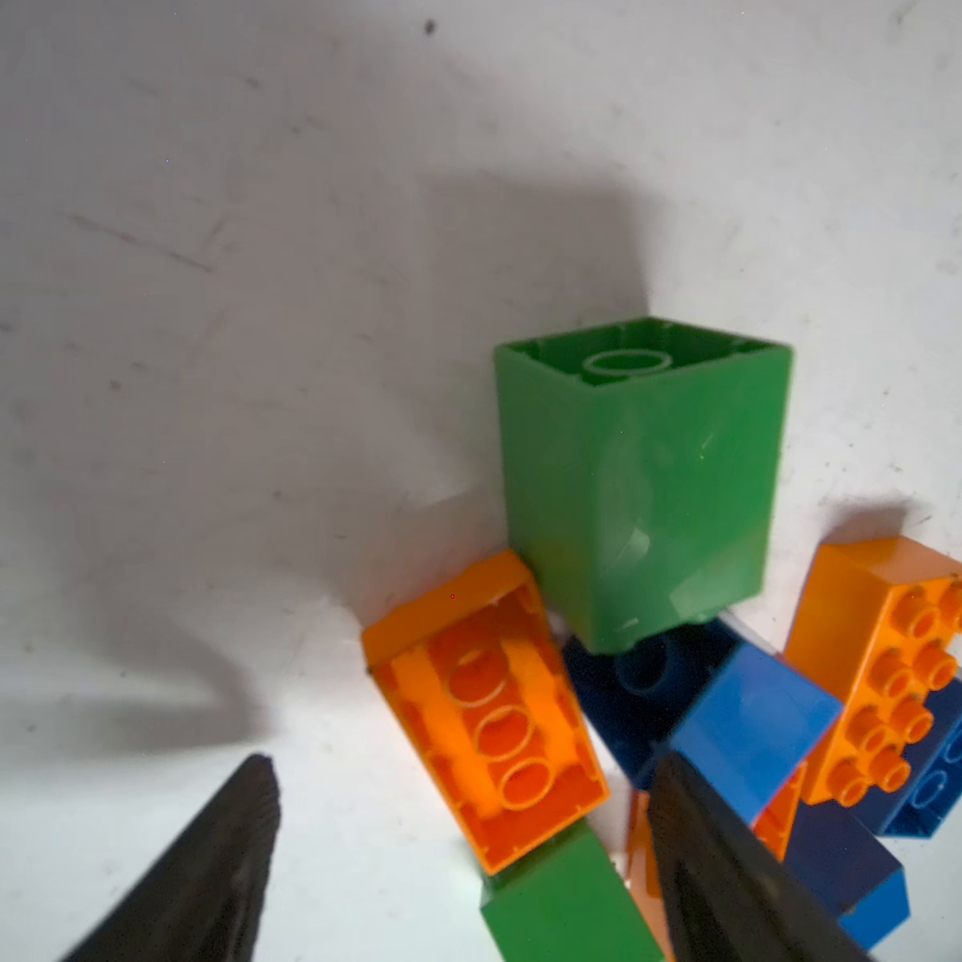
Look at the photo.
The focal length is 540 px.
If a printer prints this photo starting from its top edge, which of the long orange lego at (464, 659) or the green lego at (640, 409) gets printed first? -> The green lego.
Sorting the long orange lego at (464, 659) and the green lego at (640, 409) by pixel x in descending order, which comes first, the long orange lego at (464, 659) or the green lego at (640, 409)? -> The green lego.
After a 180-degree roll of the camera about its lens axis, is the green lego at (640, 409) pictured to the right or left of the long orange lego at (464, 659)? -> Left.
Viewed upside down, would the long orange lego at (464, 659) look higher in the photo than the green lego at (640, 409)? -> Yes.
